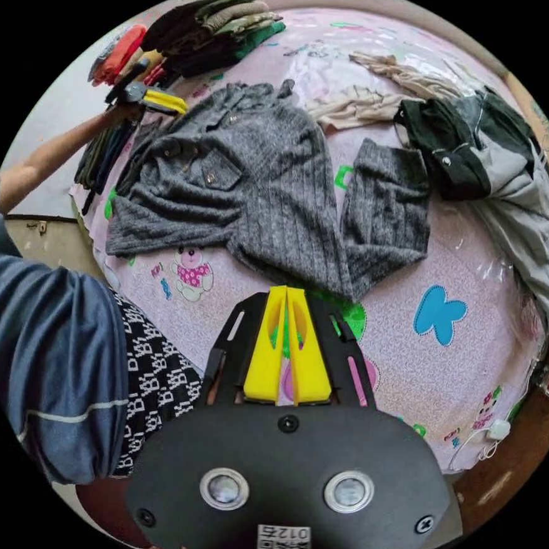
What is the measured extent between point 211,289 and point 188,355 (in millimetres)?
160

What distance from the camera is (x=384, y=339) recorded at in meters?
0.239

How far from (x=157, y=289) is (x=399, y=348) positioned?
1.701 feet

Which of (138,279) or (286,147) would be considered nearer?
(286,147)

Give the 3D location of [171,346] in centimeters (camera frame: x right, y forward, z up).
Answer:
(-23.2, 33.4, -15.4)

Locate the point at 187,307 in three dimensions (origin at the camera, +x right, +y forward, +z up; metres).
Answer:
(-0.183, 0.344, -0.067)

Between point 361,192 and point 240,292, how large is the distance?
0.860ft

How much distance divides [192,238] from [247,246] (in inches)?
5.35

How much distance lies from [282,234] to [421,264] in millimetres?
229

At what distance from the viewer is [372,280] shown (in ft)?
0.762

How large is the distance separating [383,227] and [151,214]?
0.491m

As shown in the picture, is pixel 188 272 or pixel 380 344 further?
pixel 188 272

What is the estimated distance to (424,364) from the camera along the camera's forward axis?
0.690ft

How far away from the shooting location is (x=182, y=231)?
0.337 meters

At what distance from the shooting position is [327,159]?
257 mm

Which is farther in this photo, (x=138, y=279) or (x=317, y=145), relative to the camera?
(x=138, y=279)

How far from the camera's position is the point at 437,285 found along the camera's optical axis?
21.2cm

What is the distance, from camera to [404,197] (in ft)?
0.721

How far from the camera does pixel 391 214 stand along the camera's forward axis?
9.06 inches

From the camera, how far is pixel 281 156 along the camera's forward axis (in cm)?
27.7

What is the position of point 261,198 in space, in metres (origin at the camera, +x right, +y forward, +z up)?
(-0.023, 0.288, 0.129)
